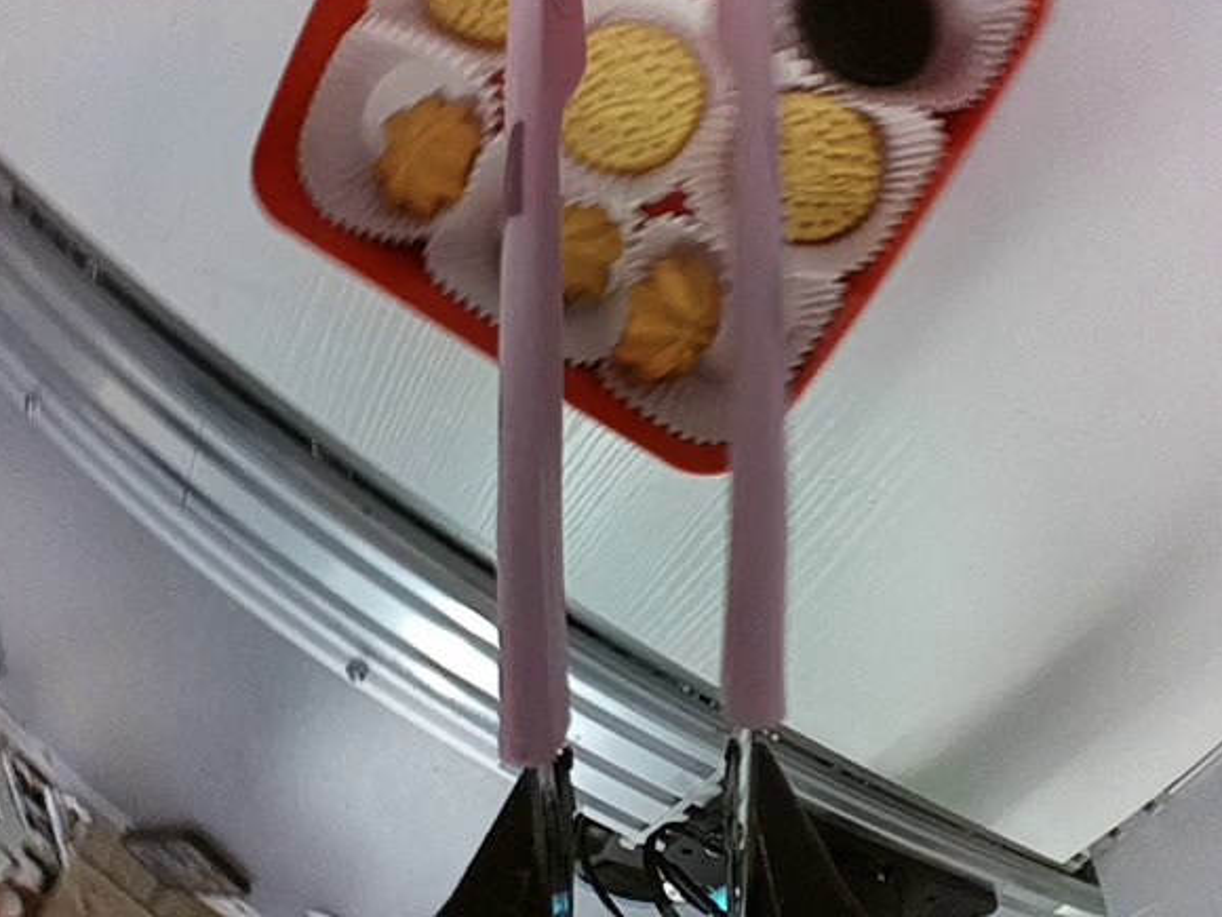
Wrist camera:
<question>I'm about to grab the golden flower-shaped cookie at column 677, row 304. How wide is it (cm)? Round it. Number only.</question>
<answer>3</answer>
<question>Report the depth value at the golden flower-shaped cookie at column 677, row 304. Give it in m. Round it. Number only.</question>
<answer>0.22</answer>
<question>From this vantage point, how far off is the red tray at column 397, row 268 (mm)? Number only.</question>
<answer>220</answer>
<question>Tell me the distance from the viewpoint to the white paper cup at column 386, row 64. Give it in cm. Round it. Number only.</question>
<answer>21</answer>
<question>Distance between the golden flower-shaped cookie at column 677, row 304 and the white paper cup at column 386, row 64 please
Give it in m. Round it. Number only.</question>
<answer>0.13</answer>
